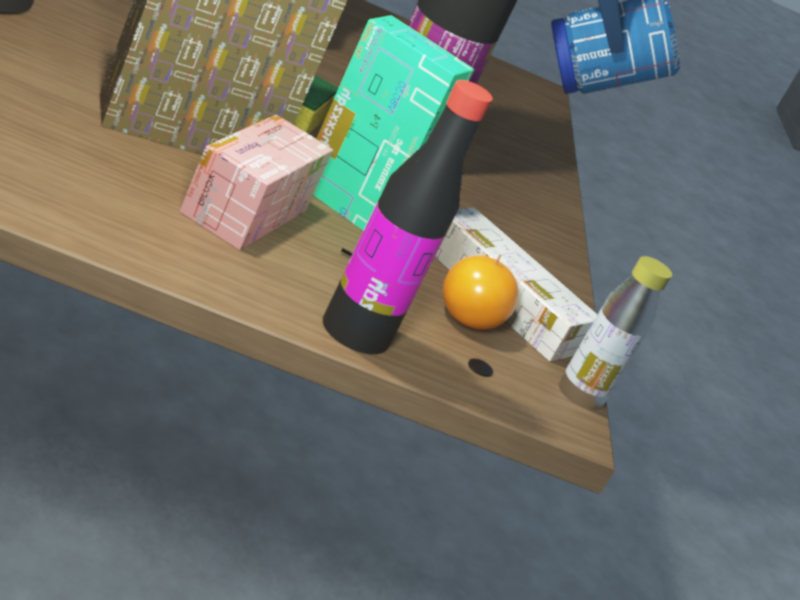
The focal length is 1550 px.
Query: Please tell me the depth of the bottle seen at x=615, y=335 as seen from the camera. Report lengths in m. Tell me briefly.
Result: In this image, the depth of the bottle seen at x=615, y=335 is roughly 1.29 m.
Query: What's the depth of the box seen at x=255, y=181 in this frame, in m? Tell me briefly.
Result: The z-distance from the camera to the box seen at x=255, y=181 is 1.27 m.
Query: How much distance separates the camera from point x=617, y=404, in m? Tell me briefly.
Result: From the viewpoint of this photo, point x=617, y=404 is 2.76 m away.
